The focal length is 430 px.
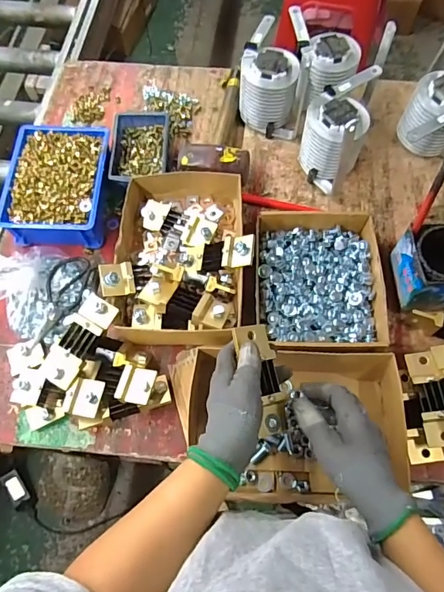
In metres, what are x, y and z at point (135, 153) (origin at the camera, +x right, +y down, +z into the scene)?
(-0.150, -0.248, 0.755)

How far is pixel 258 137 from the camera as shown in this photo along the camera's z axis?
79.2cm

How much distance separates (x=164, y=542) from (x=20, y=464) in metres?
1.06

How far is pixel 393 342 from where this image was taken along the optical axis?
25.13 inches

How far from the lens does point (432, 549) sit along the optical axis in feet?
1.23

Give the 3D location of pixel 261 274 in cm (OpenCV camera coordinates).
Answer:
(5.9, -3.2, 64.3)

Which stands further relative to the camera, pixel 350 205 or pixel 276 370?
pixel 350 205

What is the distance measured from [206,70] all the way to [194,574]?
856mm

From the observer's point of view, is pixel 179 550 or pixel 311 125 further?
pixel 311 125

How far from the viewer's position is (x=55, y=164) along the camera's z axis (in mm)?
690

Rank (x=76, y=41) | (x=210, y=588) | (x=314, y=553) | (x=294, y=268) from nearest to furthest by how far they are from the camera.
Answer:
(x=210, y=588) → (x=314, y=553) → (x=294, y=268) → (x=76, y=41)

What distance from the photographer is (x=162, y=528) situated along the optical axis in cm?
37.6

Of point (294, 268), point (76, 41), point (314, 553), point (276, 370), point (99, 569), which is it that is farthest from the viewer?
point (76, 41)

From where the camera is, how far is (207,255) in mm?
661

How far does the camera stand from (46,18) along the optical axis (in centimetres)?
100.4

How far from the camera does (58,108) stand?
2.728 feet

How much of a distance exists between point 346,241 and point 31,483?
44.21 inches

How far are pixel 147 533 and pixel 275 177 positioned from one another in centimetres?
58.8

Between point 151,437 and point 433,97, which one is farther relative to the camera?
point 433,97

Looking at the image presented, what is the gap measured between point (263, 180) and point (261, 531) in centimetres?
56.1

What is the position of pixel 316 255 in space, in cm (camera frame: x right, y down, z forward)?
(14.8, -6.4, 67.5)

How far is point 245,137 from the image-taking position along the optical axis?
0.79 metres

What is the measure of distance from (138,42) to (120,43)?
3.01 inches
